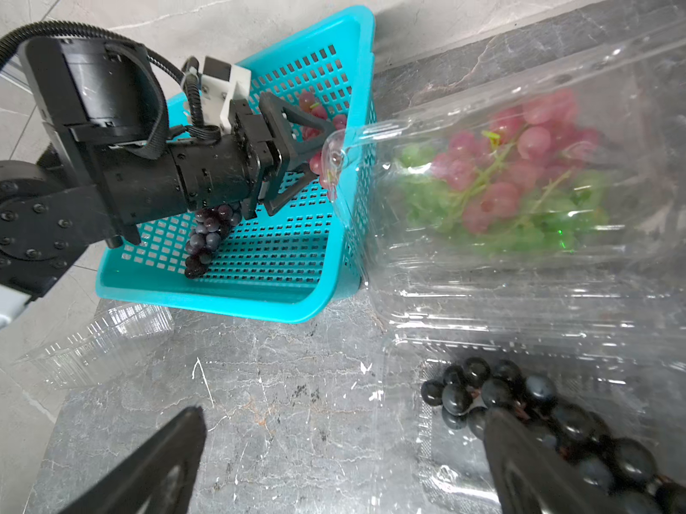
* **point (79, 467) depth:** 44 cm.
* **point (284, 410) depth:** 30 cm.
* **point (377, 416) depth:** 25 cm.
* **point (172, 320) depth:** 43 cm.
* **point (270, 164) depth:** 24 cm.
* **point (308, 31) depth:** 29 cm.
